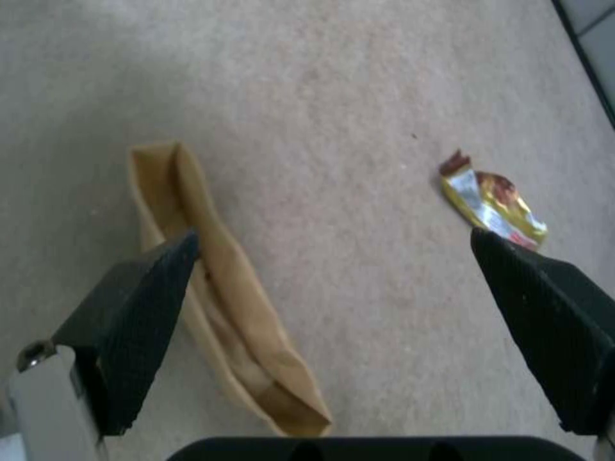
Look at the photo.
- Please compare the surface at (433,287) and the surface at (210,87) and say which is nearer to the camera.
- the surface at (210,87)
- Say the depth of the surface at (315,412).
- 0.314m
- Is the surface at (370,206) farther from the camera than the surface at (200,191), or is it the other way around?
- the surface at (370,206)
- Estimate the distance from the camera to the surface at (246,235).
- 0.328m
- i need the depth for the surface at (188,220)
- 0.299m
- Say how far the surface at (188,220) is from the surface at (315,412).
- 0.189m
